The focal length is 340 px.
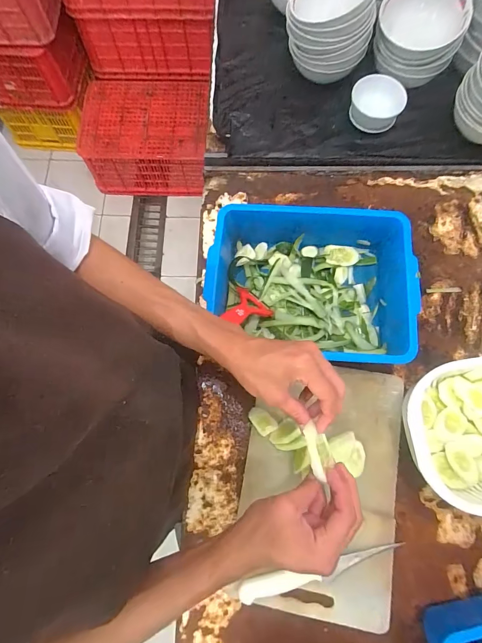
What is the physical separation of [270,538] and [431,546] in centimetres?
33.6

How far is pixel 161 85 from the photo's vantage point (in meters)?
1.531

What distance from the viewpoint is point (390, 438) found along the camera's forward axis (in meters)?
0.516

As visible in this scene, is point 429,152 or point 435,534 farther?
point 429,152

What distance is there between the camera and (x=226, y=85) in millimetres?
732

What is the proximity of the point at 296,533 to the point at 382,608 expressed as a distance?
291mm

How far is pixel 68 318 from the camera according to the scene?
242 millimetres

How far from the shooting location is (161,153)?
146.4 cm

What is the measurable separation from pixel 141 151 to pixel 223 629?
1.580 metres

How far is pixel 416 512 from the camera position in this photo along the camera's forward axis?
20.02 inches

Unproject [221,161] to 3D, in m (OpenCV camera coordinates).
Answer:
(-0.039, -0.324, 0.689)

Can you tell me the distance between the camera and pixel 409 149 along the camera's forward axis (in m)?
0.668

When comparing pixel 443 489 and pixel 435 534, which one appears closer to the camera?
pixel 443 489

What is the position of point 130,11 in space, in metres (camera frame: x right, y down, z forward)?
(-0.411, -1.151, 1.258)

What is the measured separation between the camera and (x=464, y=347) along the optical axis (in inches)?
22.24

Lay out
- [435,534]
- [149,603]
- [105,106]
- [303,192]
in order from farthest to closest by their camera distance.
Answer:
1. [105,106]
2. [303,192]
3. [435,534]
4. [149,603]

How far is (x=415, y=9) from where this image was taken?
62.9 centimetres

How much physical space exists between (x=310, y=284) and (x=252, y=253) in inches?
4.62

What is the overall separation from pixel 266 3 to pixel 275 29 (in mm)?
126

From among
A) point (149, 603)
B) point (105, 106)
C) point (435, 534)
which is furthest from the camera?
point (105, 106)

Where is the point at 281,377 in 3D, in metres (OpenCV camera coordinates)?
(0.041, 0.057, 0.347)

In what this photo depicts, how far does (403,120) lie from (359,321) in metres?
0.459

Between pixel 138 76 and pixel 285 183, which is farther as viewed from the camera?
pixel 138 76
